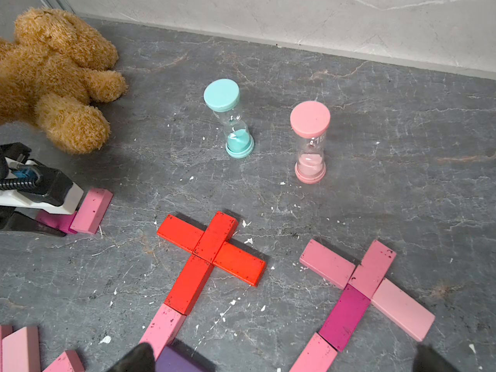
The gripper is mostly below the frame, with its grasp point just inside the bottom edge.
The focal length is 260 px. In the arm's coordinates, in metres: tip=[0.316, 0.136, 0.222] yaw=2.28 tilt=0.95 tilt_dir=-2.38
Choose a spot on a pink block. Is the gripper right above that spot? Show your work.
Pink block: pixel (310, 367)
Spot straight below the gripper: (304, 355)
Gap right in the image ≈ 0.007 m
Gap up in the image ≈ -0.011 m
Image right, in the arm's axes = (cos(yaw), sin(yaw)) = (cos(2.28), sin(2.28)) = (-0.651, 0.759)
Image up, in the arm's axes = (-sin(yaw), cos(yaw)) = (-0.759, -0.651)
Move = gap right · image right + gap up · image up = 0.007 · (-0.651, 0.759) + (-0.011) · (-0.759, -0.651) = (0.004, 0.012) m
Target = tip + move = (0.316, 0.136) + (0.004, 0.012) = (0.320, 0.148) m
Distance to move = √(0.004² + 0.012²) = 0.013 m
Lined up (within 0.02 m)? 0.013 < 0.02, so yes
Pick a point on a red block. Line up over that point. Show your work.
Red block: pixel (235, 261)
Spot straight below the gripper: (304, 355)
Gap right in the image ≈ -0.081 m
Gap up in the image ≈ 0.093 m
Image right, in the arm's axes = (cos(yaw), sin(yaw)) = (cos(2.28), sin(2.28)) = (-0.651, 0.759)
Image up, in the arm's axes = (-sin(yaw), cos(yaw)) = (-0.759, -0.651)
Move = gap right · image right + gap up · image up = -0.081 · (-0.651, 0.759) + 0.093 · (-0.759, -0.651) = (-0.018, -0.122) m
Target = tip + move = (0.316, 0.136) + (-0.018, -0.122) = (0.298, 0.014) m
Distance to move = √((-0.018)² + (-0.122)²) = 0.123 m
Lined up before moving (within 0.02 m)? 0.123 ≥ 0.02, so no
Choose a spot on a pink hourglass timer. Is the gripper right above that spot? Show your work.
Pink hourglass timer: pixel (310, 115)
Spot straight below the gripper: (304, 355)
Gap right in the image ≈ 0.015 m
Gap up in the image ≈ 0.217 m
Image right, in the arm's axes = (cos(yaw), sin(yaw)) = (cos(2.28), sin(2.28)) = (-0.651, 0.759)
Image up, in the arm's axes = (-sin(yaw), cos(yaw)) = (-0.759, -0.651)
Move = gap right · image right + gap up · image up = 0.015 · (-0.651, 0.759) + 0.217 · (-0.759, -0.651) = (-0.174, -0.130) m
Target = tip + move = (0.316, 0.136) + (-0.174, -0.130) = (0.142, 0.006) m
Distance to move = √((-0.174)² + (-0.130)²) = 0.217 m
Lined up (within 0.02 m)? 0.217 ≥ 0.02, so no
